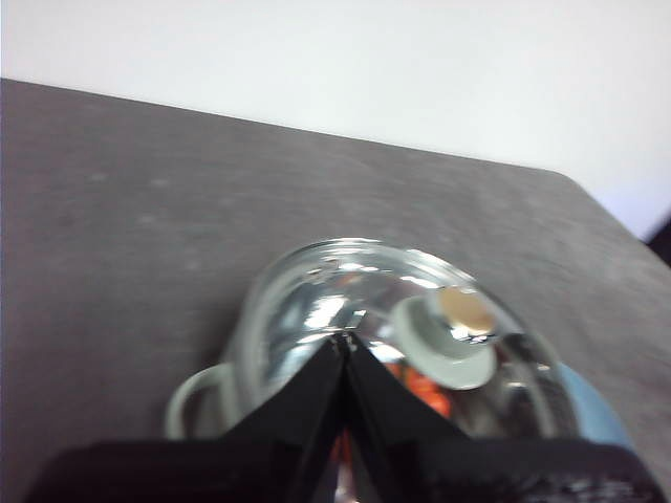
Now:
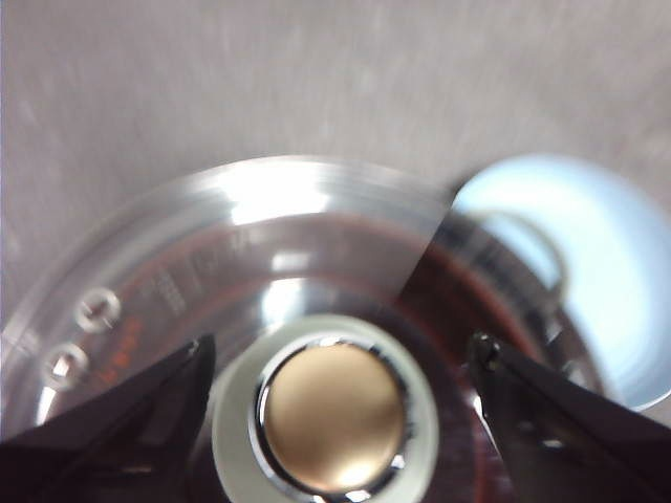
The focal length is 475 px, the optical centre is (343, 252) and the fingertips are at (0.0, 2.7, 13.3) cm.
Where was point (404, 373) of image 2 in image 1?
[495, 315]
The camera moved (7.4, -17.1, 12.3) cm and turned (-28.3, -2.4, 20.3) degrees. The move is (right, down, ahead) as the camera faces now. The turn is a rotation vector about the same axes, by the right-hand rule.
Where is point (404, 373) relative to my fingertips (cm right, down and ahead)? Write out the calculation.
Match in image 1: (495, 315)
Lens distortion: small
With the camera's turn undone = (495, 315) rotated by (28.3, 2.4, -20.3) degrees = (501, 7)
Parallax in y = 7 - 373 = -366 px
Pixels from centre = 7 - 252 = -245 px
Depth = (focal length * move down - pixels from centre * move ahead) / parallax = (475 * (-17.1) - (-245) * 12.3) / (-366) = (-8122.5 - (-3013.5)) / (-366) = -5109 / (-366) = 14.0 cm
Right of the camera = (x - centre x) * depth / focal length = (404 - 343) * 14.0 / 475 = 1.8 cm
Down from the camera = (y - centre y) * depth / focal length = (373 - 252) * 14.0 / 475 = 3.6 cm
From the fingertips = (right, down, depth) - fingertips = (1.8, 3.6, 14.0) - (0.0, 2.7, 13.3) = (1.8, 0.9, 0.7) cm
Would the fingertips close on that exact spot? maybe
